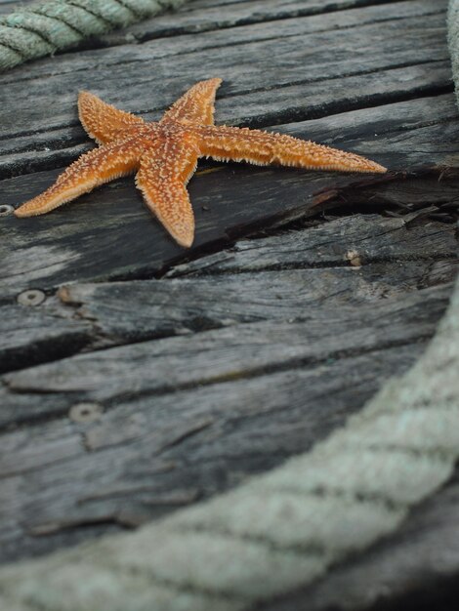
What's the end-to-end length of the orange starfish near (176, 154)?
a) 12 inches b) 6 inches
b
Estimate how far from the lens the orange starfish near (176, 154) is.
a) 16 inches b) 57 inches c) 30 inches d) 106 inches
a
